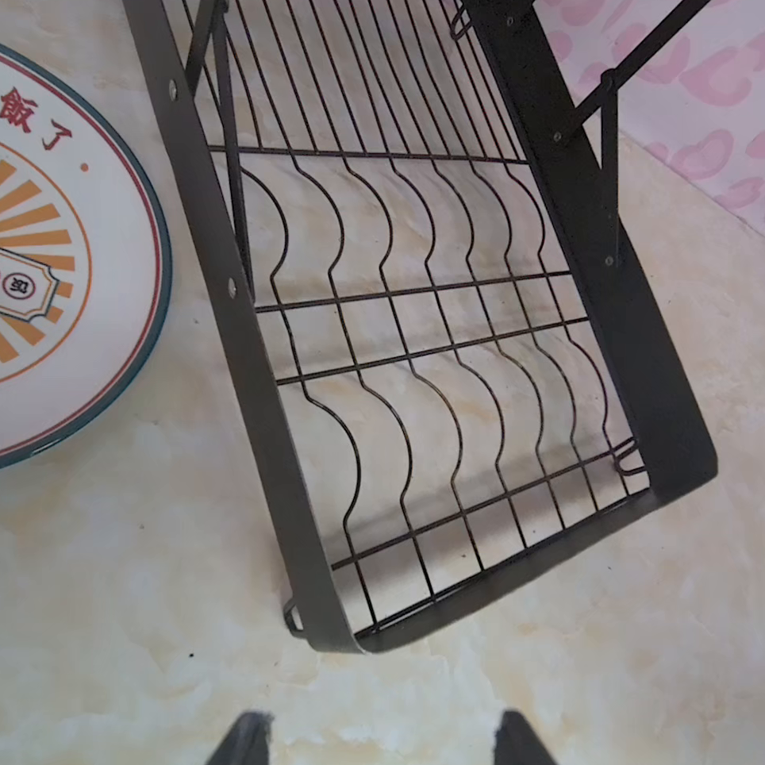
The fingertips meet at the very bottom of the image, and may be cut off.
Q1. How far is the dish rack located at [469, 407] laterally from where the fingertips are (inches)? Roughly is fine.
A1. right 2 in

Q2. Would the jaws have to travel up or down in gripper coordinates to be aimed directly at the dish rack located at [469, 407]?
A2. down

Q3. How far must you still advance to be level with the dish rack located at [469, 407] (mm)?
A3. 253 mm

